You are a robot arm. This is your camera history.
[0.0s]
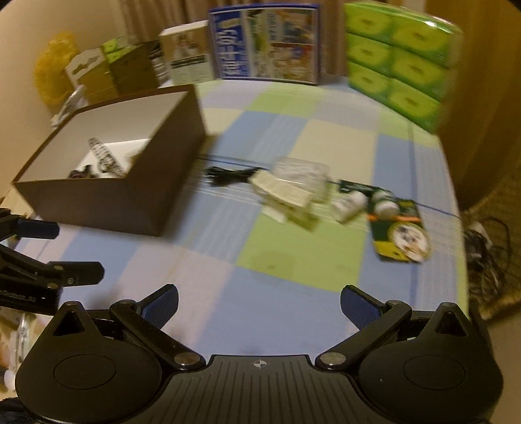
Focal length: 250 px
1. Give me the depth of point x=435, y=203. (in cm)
about 33.6 cm
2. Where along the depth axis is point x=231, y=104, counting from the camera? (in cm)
about 56.3 cm
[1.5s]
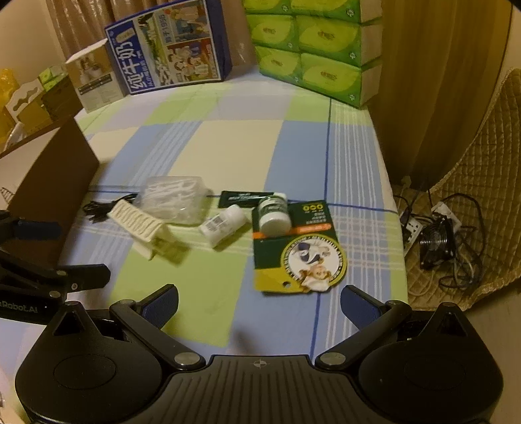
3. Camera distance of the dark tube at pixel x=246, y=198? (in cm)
about 29.5 cm
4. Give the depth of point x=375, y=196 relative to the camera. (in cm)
about 29.0 cm
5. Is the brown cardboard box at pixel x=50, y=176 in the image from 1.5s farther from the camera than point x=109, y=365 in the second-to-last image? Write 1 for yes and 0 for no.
1
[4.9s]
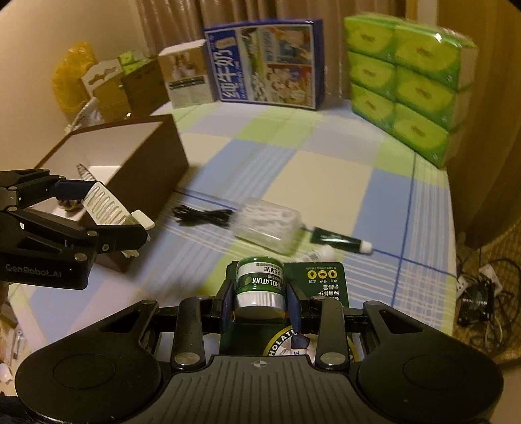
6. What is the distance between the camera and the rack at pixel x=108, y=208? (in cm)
about 18.2 cm
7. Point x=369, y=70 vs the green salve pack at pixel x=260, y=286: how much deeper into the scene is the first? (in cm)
about 29.9 cm
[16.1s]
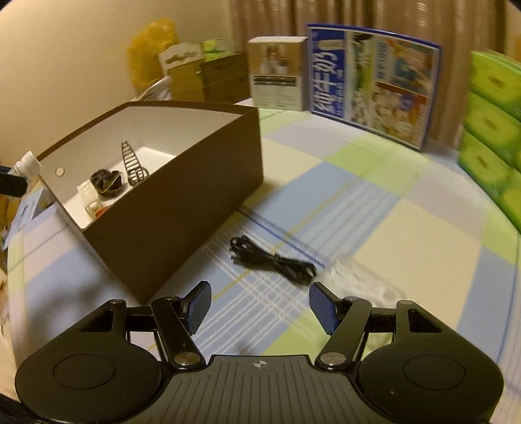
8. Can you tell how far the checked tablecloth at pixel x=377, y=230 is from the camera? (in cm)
about 28.7 cm
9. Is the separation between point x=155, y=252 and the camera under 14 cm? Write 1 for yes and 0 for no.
0
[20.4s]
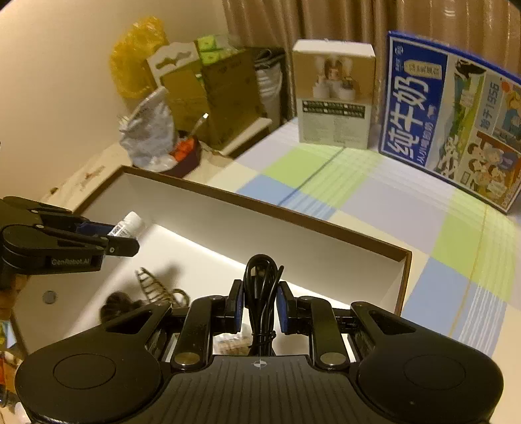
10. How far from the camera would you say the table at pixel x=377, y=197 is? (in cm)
about 34.8 cm
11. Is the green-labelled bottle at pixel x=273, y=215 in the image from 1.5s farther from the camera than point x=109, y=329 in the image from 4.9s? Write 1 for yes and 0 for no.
1
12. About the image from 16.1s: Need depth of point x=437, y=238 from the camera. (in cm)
about 26.5 cm
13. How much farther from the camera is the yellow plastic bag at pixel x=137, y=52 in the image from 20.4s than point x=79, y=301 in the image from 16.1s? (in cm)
77.5 cm
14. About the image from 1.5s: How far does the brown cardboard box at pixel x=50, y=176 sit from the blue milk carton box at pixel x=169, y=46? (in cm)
about 39.7 cm
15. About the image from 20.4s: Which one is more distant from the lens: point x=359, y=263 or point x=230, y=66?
point x=230, y=66
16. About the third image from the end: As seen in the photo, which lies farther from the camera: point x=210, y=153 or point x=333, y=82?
point x=333, y=82
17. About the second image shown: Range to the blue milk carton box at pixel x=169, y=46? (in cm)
about 46.0 cm
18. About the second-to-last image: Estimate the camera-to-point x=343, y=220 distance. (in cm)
about 30.5 cm
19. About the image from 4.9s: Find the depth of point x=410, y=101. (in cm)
about 37.6 cm
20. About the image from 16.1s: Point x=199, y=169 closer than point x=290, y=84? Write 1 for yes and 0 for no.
1
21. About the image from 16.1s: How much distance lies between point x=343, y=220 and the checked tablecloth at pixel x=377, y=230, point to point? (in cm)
about 4.5 cm
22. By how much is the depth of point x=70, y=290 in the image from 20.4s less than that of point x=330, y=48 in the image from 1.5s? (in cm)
10.2 cm
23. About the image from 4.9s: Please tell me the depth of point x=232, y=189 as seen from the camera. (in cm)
about 41.5 cm
